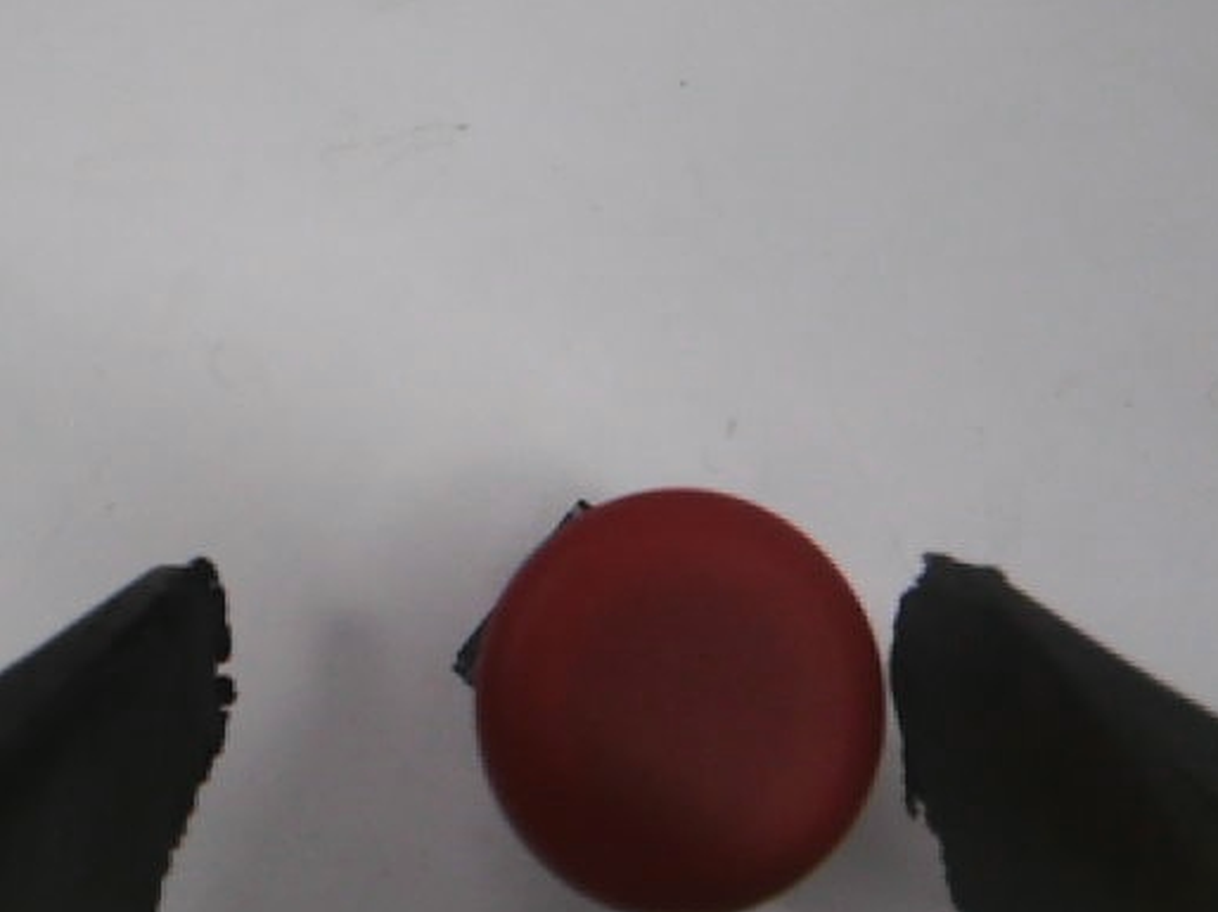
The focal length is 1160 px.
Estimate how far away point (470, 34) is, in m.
0.20
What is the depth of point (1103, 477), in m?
0.19
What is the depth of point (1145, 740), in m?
0.08
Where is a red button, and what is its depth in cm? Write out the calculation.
Pixel: (678, 676)
Edges: (532, 557), (827, 852)
Span in the image = √((827 - 532)² + (852 - 557)²) = 417 px
Physical span ≈ 3.8 cm
Distance from the camera = focal length × physical span / span in the image = 1160 × 3.8 / 417 = 10.6 cm
